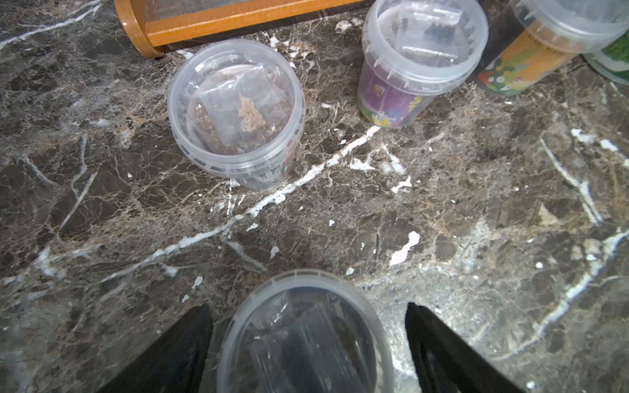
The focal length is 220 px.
Shift the hand to face the white-lidded jar at x=237, y=101: how much over and up or down?
3.8cm to the left, 7.5cm up.
how far away is the white-lidded jar at x=237, y=101 from the camera in this shot
11.6cm.
